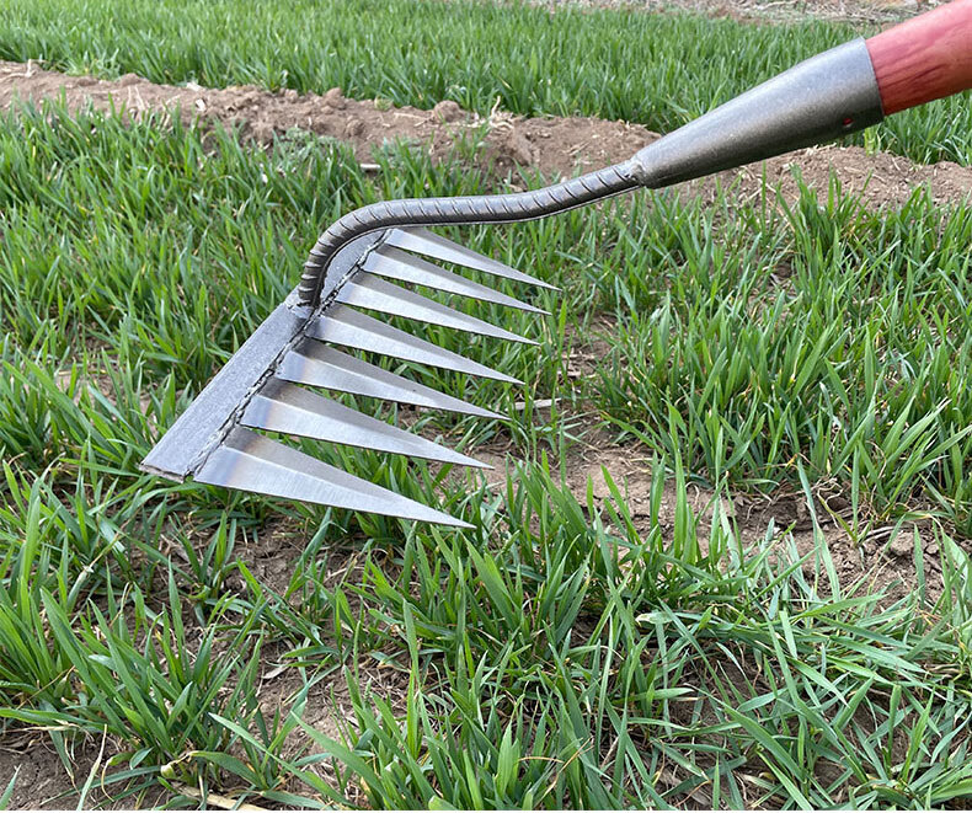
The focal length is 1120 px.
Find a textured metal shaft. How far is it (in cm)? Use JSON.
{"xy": [662, 162], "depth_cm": 45.9}
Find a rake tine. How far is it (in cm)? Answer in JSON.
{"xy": [303, 479], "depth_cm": 46.1}
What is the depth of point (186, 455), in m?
0.472
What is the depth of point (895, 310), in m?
0.634
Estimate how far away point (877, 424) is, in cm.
55.6
